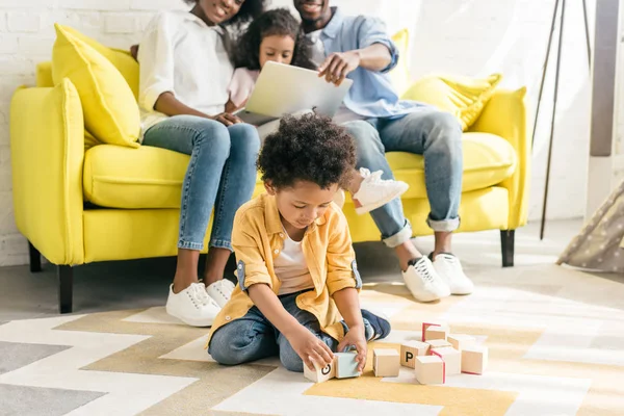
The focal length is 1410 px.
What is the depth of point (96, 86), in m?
4.007
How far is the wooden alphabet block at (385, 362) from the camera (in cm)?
334.8
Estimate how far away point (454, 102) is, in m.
4.697
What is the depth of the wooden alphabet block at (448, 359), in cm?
336.4
